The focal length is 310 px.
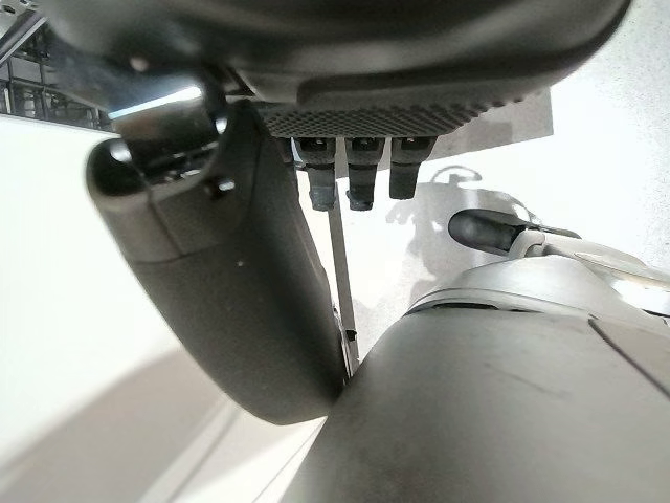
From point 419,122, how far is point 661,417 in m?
0.083

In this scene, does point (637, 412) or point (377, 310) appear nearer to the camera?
point (637, 412)

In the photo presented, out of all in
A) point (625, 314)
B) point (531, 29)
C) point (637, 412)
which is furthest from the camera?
point (625, 314)

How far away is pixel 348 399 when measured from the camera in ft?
0.265

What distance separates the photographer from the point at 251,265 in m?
0.057

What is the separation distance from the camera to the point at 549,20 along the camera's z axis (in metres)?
0.045

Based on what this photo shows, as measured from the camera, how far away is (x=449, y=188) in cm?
61.5

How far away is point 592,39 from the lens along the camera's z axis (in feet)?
0.160

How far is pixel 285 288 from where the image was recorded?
6.3 centimetres

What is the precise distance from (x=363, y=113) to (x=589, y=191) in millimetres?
638

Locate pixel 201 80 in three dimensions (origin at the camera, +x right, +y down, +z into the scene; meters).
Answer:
(-0.022, -0.029, 0.051)

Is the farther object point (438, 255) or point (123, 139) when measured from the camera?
point (438, 255)

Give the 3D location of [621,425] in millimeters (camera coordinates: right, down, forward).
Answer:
(58, 33, 64)

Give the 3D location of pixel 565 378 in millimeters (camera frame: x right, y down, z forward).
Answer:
(55, 28, 75)

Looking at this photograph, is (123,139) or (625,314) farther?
(625,314)

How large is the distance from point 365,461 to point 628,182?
681mm

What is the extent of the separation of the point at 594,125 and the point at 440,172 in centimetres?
25.1

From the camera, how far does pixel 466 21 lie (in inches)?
1.80

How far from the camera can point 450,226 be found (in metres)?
0.615

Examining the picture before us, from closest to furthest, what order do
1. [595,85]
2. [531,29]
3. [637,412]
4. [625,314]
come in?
[531,29] < [637,412] < [625,314] < [595,85]

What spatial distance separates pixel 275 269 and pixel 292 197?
15 millimetres

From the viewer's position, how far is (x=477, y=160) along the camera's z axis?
59.3 centimetres

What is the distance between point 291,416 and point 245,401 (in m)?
0.014
